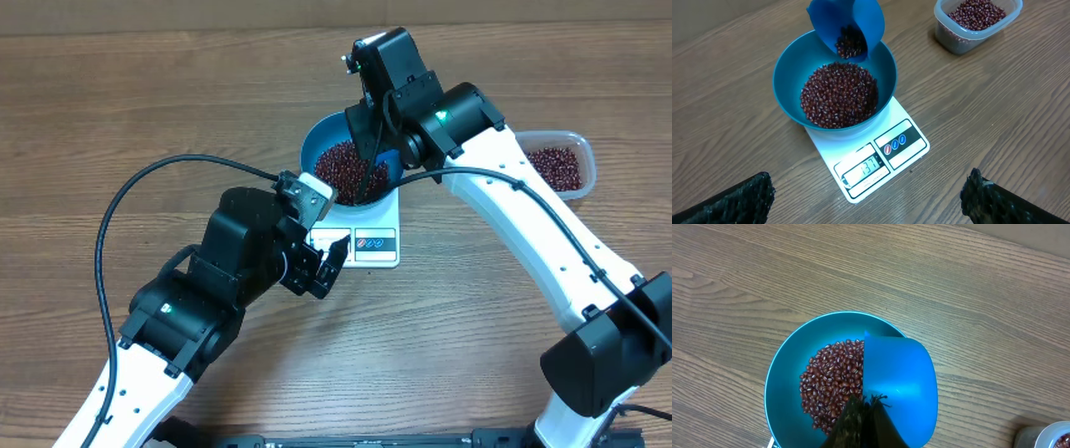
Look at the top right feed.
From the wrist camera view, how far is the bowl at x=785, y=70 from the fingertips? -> Approximately 0.249 metres
